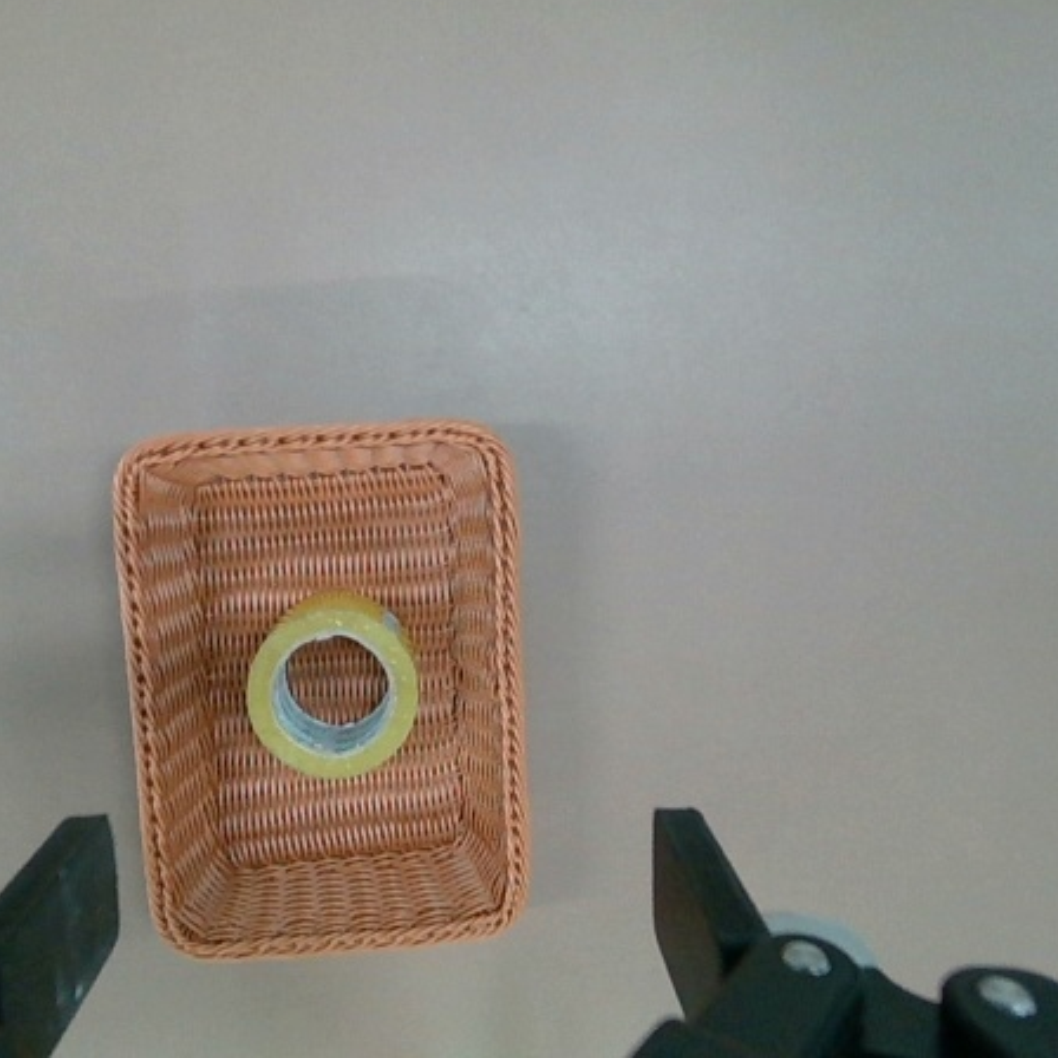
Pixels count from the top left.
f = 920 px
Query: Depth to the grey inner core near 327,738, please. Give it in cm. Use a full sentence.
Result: The grey inner core near 327,738 is at a depth of 60.5 cm.
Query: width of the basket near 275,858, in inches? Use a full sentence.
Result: The basket near 275,858 measures 9.5 in across.
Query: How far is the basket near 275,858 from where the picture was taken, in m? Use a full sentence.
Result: In this image, the depth of the basket near 275,858 is roughly 0.641 m.
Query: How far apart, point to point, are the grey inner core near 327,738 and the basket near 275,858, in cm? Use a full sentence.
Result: distance from the grey inner core near 327,738 to the basket near 275,858 is roughly 10.9 cm
